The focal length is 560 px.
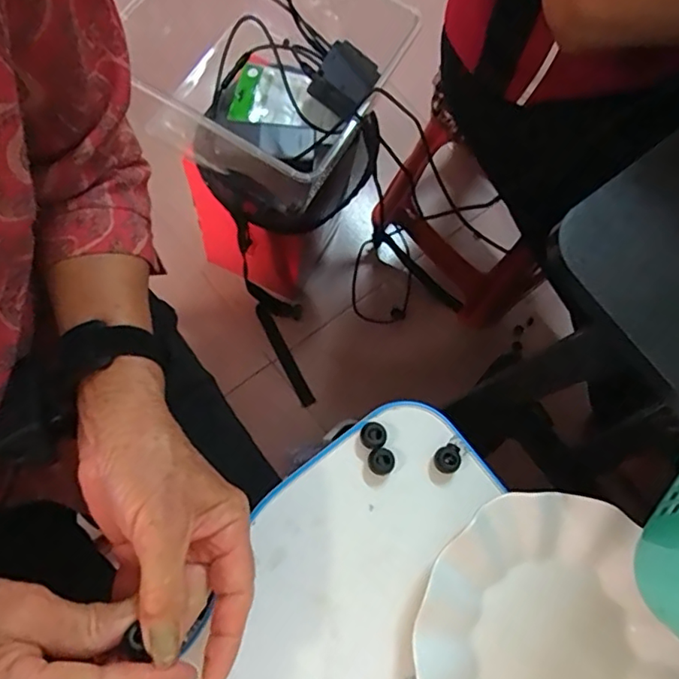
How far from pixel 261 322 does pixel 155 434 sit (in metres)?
0.799

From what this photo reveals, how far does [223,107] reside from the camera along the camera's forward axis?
2.692ft

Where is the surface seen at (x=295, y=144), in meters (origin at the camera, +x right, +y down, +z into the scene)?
(-0.059, -0.261, 0.753)

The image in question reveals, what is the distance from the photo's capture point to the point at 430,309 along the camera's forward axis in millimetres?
1142

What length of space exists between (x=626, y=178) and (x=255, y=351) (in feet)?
2.655

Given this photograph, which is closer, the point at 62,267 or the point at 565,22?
the point at 62,267

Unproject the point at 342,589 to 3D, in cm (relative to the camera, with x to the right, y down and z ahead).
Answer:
(0.2, 15.8, 35.5)

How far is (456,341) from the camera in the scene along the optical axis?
1.126m

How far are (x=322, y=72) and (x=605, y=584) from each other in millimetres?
717

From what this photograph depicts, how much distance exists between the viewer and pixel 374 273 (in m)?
1.160

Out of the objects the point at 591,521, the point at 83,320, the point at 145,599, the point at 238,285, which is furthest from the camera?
the point at 238,285

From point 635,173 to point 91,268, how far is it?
13.33 inches

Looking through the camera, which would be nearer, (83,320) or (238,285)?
(83,320)

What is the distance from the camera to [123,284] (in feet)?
1.139

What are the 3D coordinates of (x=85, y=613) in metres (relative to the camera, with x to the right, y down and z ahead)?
(-0.123, 0.132, 0.271)

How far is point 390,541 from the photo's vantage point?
0.366m

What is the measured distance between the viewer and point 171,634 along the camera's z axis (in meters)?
0.269

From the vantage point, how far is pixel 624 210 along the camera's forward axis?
34.1 cm

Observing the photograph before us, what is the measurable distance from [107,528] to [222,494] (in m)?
0.071

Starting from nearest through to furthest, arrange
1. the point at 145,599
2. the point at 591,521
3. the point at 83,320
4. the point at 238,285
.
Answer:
1. the point at 145,599
2. the point at 83,320
3. the point at 591,521
4. the point at 238,285

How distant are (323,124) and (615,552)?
26.26 inches

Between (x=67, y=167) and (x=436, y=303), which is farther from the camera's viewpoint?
(x=436, y=303)

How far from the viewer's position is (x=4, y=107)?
24.1cm
